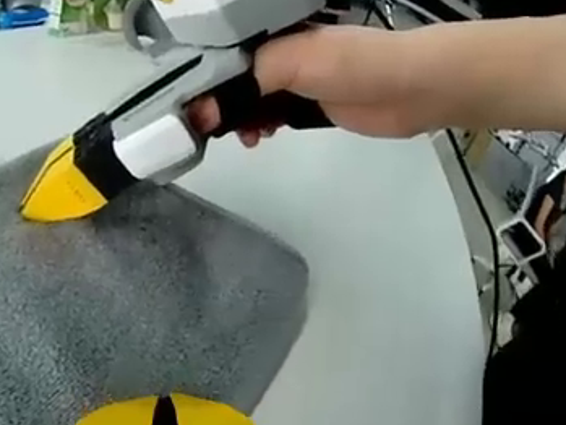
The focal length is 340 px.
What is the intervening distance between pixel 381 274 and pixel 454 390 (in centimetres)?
10.2

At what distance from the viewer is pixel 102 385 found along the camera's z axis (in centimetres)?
9.5

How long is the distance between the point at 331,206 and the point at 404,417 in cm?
17.8

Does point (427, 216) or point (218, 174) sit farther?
point (427, 216)

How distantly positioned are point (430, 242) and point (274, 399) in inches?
10.01

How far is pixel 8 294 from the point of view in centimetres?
10.3

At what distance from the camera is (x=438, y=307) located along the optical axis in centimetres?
25.2

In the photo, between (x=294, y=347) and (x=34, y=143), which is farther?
(x=34, y=143)

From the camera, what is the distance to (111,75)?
354 mm

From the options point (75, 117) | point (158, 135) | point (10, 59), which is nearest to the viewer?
point (158, 135)

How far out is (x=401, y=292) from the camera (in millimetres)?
243

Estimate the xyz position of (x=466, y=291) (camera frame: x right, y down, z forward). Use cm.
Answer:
(18.5, 6.8, 29.6)

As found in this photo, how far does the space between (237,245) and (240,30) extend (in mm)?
115

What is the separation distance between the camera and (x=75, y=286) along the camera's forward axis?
0.399 feet

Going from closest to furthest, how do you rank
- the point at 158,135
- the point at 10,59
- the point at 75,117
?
the point at 158,135, the point at 75,117, the point at 10,59

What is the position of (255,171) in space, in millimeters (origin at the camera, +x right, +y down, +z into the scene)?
(-22, -34, 286)

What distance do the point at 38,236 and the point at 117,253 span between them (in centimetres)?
4.1

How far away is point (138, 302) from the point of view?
129 millimetres

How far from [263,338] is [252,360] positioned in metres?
0.015

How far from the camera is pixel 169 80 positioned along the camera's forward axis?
0.163 m

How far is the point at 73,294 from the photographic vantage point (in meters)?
0.118

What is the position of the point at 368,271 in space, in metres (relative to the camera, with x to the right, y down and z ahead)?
(0.064, 0.041, 0.244)

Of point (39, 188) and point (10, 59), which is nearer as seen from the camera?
point (39, 188)
